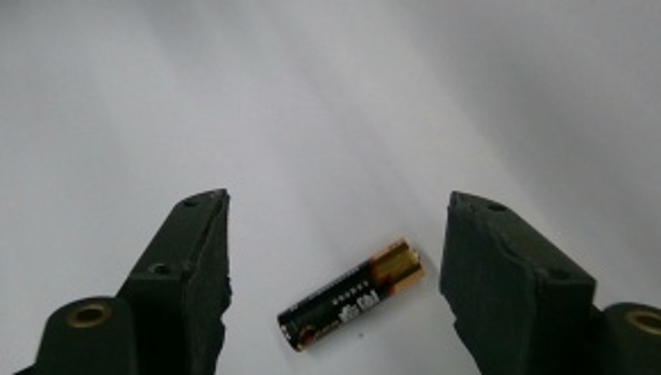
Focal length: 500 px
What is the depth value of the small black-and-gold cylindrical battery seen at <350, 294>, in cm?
15.2
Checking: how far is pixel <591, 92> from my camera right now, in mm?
175
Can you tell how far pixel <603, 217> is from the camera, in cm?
16.1
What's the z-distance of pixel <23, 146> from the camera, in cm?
21.0
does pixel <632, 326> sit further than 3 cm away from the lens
Yes
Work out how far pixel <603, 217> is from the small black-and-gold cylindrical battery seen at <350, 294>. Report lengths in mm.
83
